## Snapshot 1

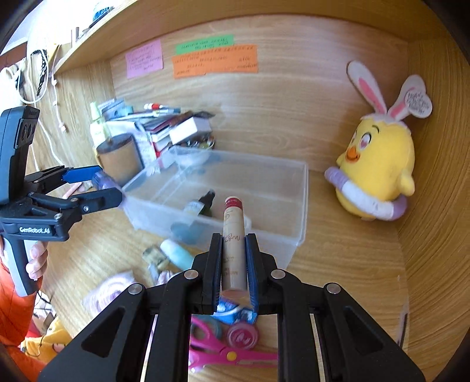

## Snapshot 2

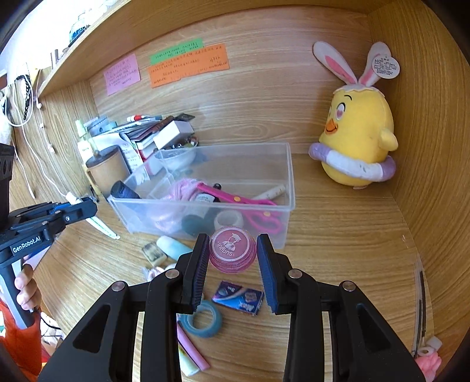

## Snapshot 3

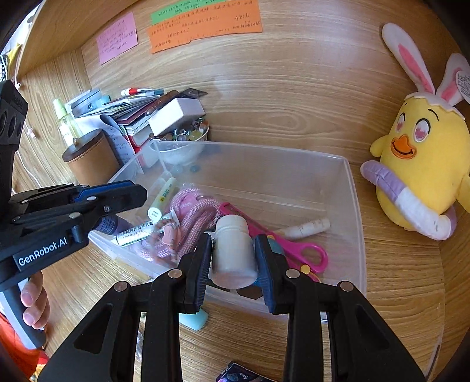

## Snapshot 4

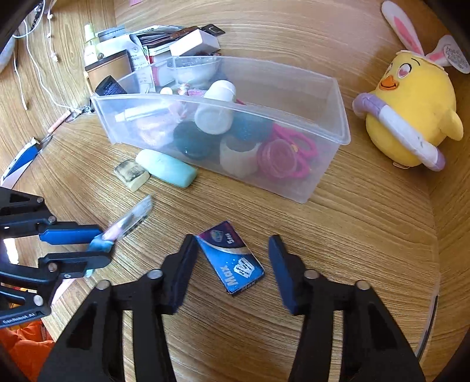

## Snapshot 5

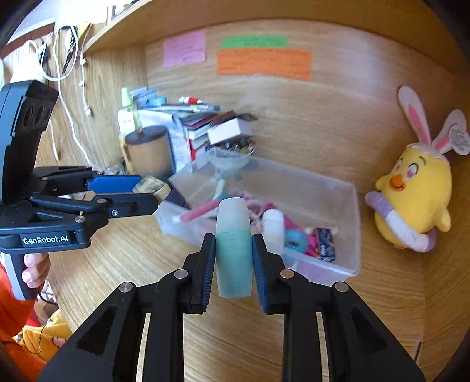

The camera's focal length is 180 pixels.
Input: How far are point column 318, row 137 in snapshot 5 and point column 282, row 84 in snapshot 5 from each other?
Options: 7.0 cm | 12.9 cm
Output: 12.9 cm
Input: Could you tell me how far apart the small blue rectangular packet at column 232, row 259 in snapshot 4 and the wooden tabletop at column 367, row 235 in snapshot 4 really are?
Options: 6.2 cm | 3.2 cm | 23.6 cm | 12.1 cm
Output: 12.1 cm
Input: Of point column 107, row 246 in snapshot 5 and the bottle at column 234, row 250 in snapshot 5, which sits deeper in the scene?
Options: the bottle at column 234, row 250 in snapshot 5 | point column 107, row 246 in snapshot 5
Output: point column 107, row 246 in snapshot 5
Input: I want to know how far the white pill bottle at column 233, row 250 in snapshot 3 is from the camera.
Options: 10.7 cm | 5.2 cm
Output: 10.7 cm
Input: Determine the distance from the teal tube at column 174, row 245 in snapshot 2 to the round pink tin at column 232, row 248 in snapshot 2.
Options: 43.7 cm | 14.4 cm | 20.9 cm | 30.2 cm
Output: 14.4 cm
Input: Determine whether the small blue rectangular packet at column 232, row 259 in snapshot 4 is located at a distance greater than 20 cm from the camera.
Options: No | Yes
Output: No
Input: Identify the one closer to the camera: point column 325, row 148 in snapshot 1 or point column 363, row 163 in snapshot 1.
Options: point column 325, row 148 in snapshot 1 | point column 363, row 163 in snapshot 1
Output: point column 363, row 163 in snapshot 1
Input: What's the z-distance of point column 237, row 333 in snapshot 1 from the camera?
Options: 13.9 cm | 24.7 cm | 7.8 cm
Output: 13.9 cm
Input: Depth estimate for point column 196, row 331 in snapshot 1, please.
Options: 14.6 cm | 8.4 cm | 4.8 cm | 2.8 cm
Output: 14.6 cm
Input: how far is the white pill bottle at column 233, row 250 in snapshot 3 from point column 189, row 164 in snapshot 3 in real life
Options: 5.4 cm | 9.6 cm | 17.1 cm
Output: 17.1 cm
